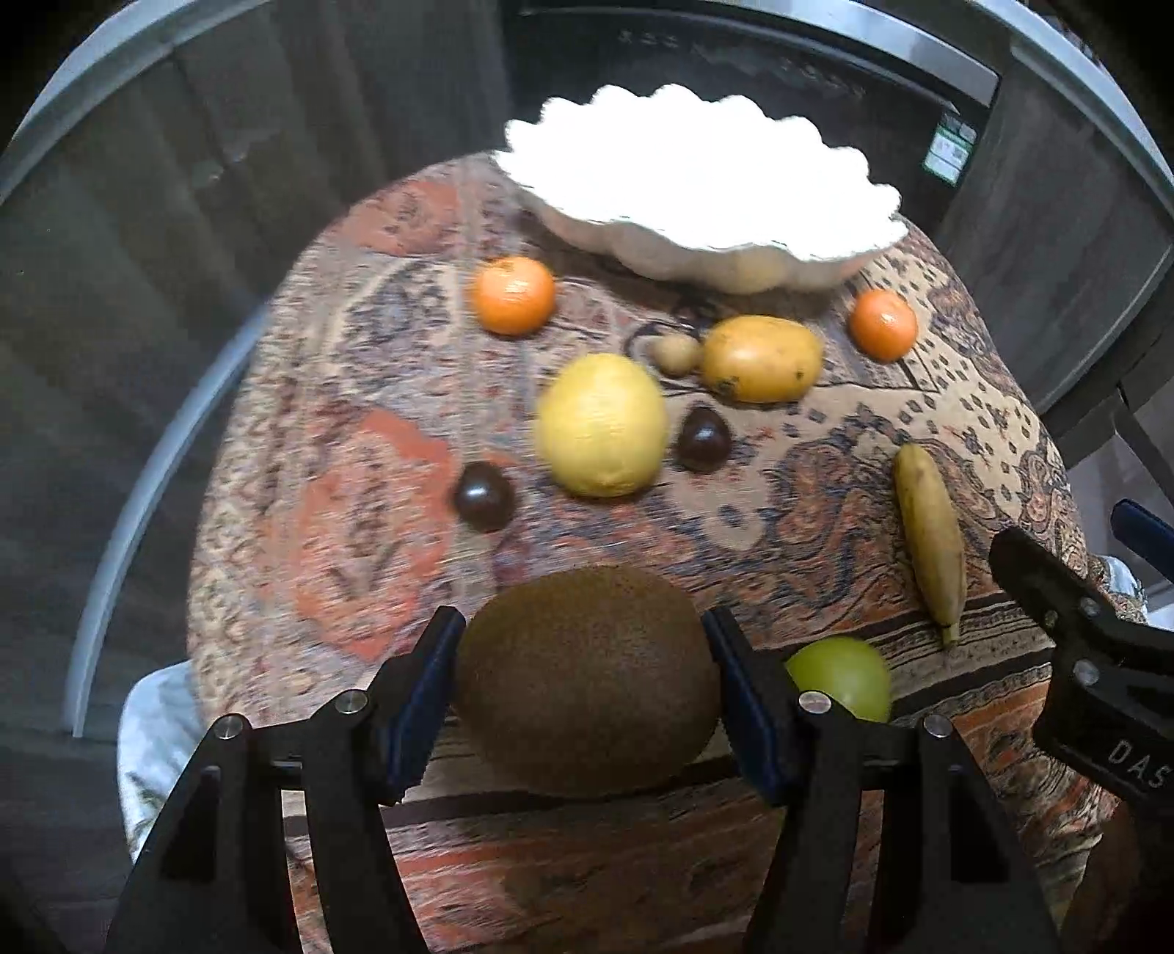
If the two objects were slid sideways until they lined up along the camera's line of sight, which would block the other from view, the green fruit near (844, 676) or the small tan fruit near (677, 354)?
the green fruit
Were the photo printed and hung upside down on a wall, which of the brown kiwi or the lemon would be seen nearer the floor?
the lemon
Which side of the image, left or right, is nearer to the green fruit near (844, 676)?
right
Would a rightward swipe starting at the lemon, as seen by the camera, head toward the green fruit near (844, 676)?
yes
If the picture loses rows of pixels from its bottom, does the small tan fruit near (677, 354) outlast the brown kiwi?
yes
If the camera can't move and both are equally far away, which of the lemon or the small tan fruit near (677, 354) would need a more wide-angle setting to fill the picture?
the lemon
